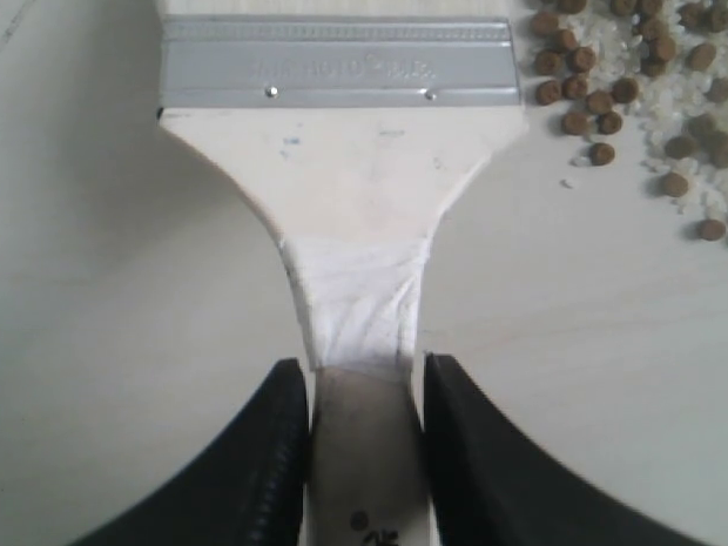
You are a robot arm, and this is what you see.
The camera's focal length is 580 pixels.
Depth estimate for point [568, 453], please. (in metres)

0.225 metres.

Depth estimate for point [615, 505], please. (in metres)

0.068 metres.

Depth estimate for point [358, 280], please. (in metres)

0.108 metres.

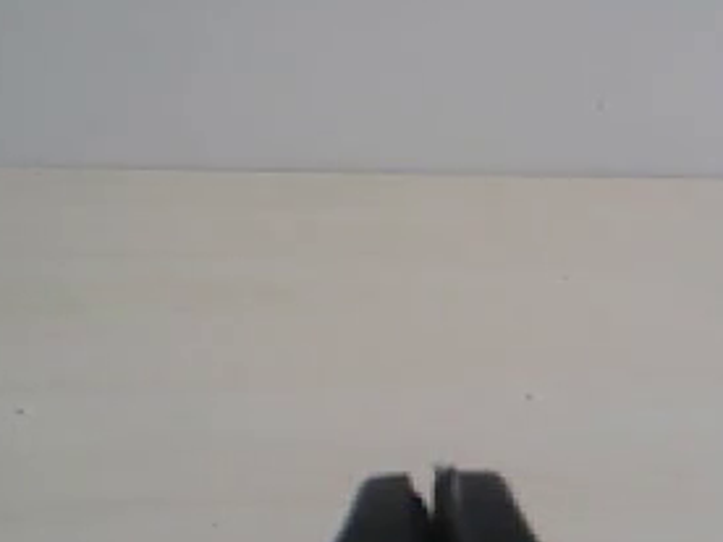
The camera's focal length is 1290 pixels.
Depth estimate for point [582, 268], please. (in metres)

0.632 metres.

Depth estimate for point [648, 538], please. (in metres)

0.452 metres.

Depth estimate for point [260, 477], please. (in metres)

0.467 metres.

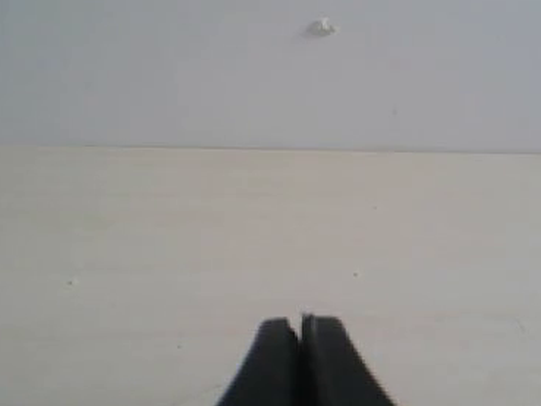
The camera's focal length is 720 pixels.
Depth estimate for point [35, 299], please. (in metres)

0.473 metres.

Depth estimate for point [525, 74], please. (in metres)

0.702 metres.

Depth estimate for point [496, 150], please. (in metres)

0.749 metres.

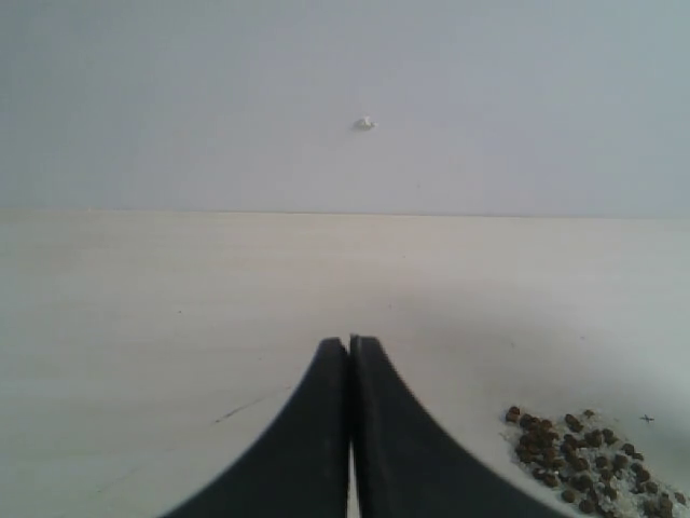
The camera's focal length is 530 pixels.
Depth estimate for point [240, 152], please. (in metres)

0.651 metres.

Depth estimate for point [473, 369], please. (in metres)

0.451 metres.

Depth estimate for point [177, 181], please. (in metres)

0.659 metres.

